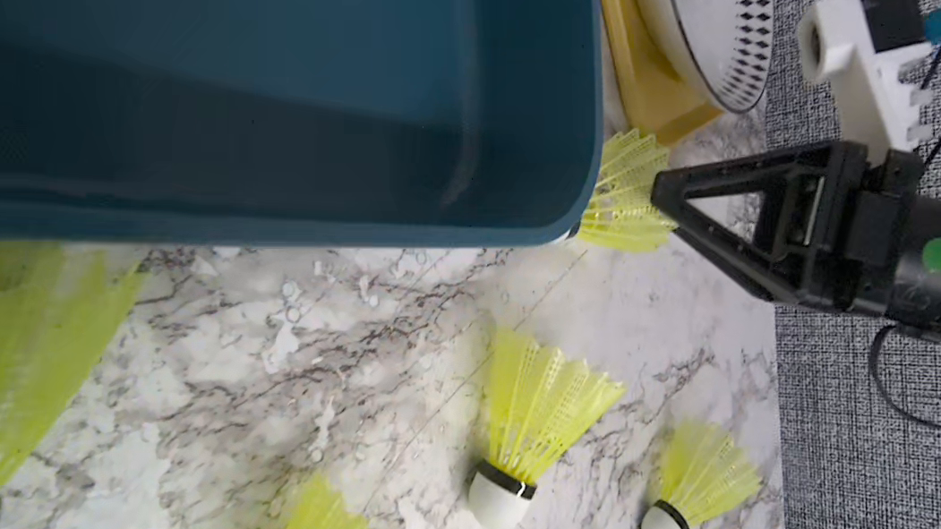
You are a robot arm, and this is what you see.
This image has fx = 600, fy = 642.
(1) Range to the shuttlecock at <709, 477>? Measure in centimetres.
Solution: 36.9 centimetres
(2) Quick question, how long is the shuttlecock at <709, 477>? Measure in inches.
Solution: 2.5 inches
